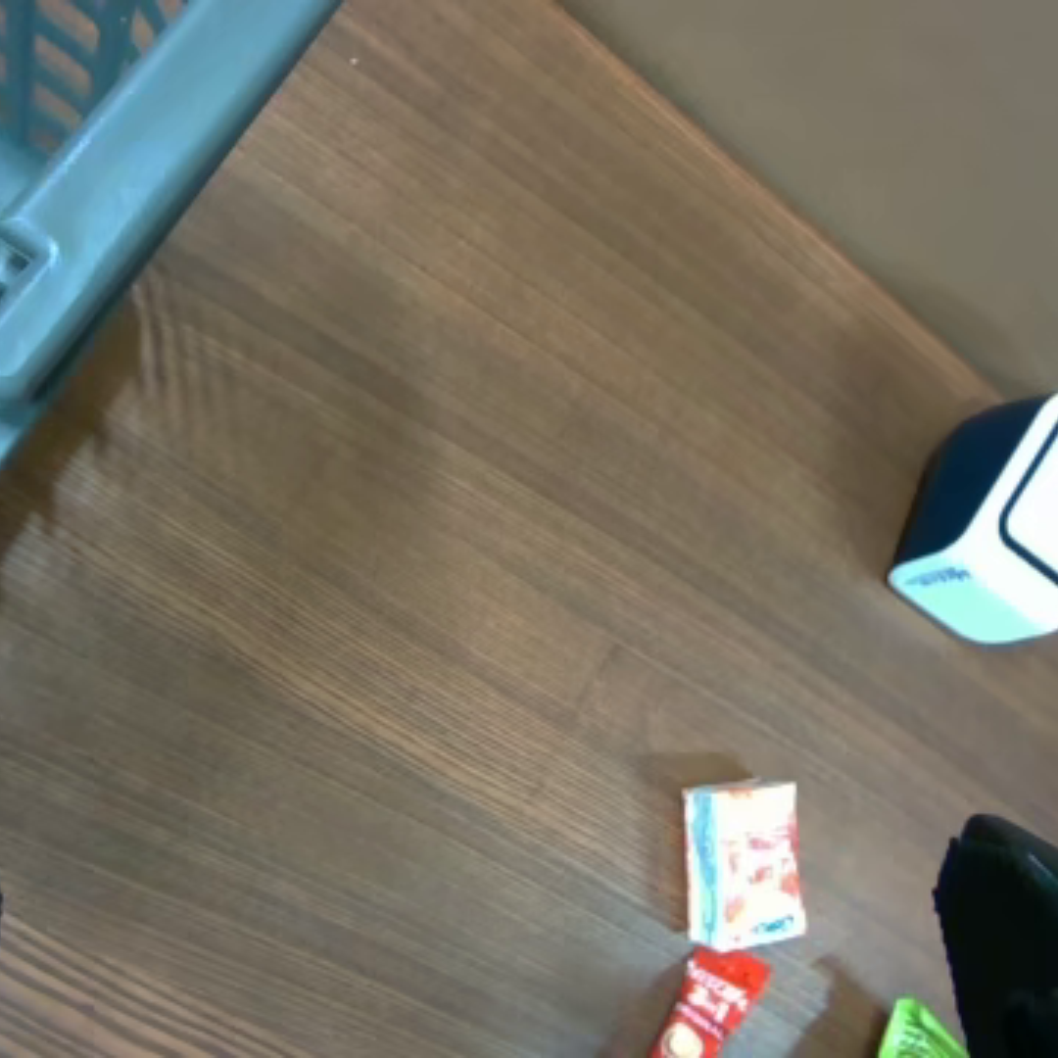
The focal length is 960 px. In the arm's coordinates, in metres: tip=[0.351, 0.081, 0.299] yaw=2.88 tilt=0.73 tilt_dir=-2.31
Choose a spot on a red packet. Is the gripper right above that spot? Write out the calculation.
Red packet: pixel (727, 980)
Going straight down, the gripper lands at: (173, 739)
Offset right in the picture ≈ 0.255 m
Offset up in the picture ≈ -0.114 m
Picture right, in the arm's axes = (cos(yaw), sin(yaw)) = (cos(2.88), sin(2.88)) = (-0.966, 0.259)
Picture up, in the arm's axes = (-sin(yaw), cos(yaw)) = (-0.259, -0.966)
Move = offset right × picture right + offset up × picture up = 0.255 × (-0.966, 0.259) + (-0.114) × (-0.259, -0.966) = (-0.217, 0.176) m
Target = tip + move = (0.351, 0.081) + (-0.217, 0.176) = (0.134, 0.257) m
Distance to move = √((-0.217)² + 0.176²) = 0.279 m
Lined up (within 0.02 m)? 0.279 ≥ 0.02, so no
